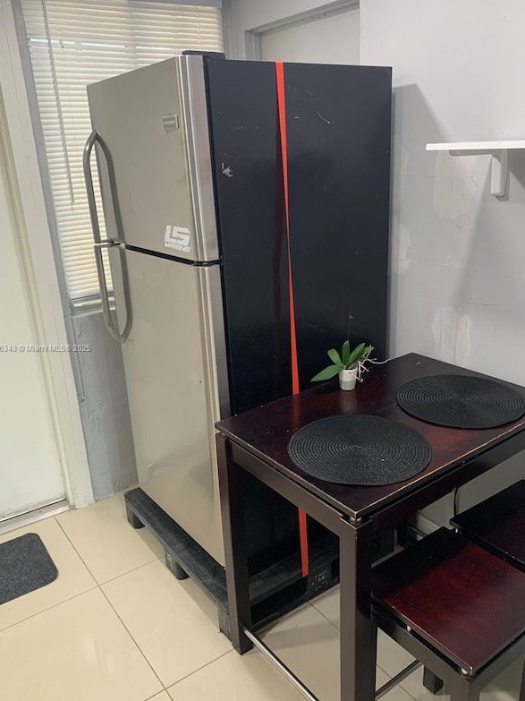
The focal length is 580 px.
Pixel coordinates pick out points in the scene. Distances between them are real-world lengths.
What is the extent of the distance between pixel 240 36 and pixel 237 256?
134cm

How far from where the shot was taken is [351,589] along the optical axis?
1.28m

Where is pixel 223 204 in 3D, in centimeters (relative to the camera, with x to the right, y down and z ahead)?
(-11, -39, 157)

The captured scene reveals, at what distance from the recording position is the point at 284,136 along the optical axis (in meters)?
1.63

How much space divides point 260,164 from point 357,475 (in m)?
0.88

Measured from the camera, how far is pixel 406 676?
156cm

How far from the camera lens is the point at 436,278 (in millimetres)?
1942

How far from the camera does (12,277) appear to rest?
2.33 m

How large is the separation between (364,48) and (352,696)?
6.30 feet

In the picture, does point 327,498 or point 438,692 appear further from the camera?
point 438,692

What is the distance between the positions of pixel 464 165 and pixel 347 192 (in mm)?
355

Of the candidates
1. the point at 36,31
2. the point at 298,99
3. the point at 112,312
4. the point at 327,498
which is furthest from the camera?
the point at 112,312

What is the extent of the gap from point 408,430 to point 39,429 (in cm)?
171

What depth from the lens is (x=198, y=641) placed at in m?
1.90

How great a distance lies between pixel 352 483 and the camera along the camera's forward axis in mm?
1302

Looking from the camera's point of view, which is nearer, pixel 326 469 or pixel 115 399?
pixel 326 469

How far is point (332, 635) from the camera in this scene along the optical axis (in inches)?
74.2

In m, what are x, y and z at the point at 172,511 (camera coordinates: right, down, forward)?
(-0.34, 0.61, 2.21)

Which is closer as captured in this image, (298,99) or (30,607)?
(298,99)

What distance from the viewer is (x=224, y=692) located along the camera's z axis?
5.62 ft

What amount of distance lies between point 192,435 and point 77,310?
87 cm

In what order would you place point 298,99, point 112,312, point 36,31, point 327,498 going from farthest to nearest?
point 112,312 → point 36,31 → point 298,99 → point 327,498

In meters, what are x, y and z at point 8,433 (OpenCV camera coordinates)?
(-1.08, 0.35, 2.48)
